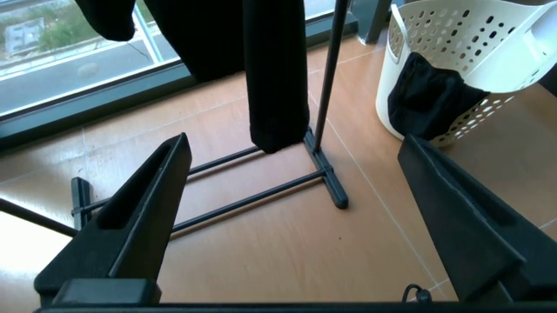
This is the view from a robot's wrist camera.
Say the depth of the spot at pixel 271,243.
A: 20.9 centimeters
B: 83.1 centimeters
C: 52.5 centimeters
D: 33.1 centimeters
B
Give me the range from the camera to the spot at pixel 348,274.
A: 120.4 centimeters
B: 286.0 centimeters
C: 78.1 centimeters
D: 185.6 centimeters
C
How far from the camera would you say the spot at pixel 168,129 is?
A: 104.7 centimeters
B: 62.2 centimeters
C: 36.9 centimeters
A
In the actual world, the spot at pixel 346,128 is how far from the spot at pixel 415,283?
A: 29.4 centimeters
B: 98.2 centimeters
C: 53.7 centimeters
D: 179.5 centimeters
C
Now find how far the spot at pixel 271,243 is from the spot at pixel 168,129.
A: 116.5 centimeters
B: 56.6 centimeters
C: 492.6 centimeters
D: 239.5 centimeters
B
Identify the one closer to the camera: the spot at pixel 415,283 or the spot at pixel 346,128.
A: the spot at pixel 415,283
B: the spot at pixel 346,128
A
